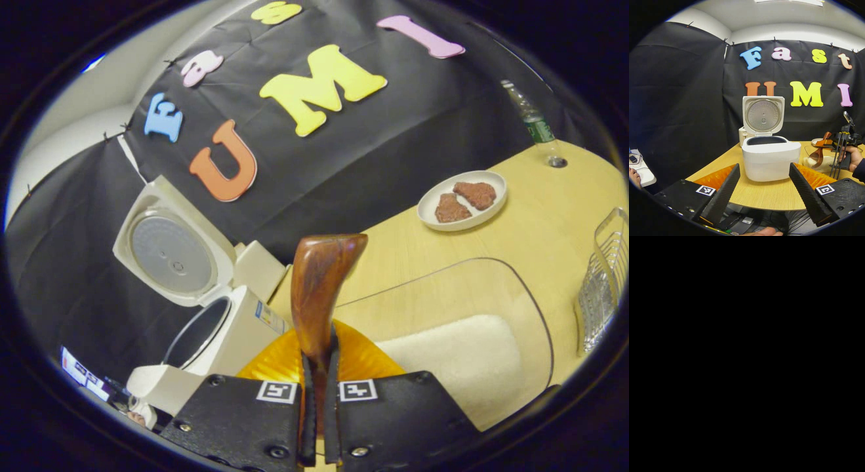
How far away from the viewer does the white rice cooker @ (770, 158) sit?
Options: 6 inches | 54 inches | 12 inches | 26 inches
Answer: 12 inches
Using depth, how far is the surface at (784, 177) from the light wooden table @ (768, 195)? Roughly is fine.
Answer: 4 inches.
Seen from the camera, which is farther off, the light wooden table @ (768, 195) or the surface at (749, 129)?
Options: the light wooden table @ (768, 195) | the surface at (749, 129)
Answer: the surface at (749, 129)
what depth is the surface at (814, 99) at
Options: 8 inches | 34 inches | 16 inches | 72 inches
Answer: 34 inches
The white rice cooker @ (770, 158) to the surface at (749, 129), how far?
Options: 11 inches | 19 inches | 33 inches | 6 inches
Answer: 11 inches
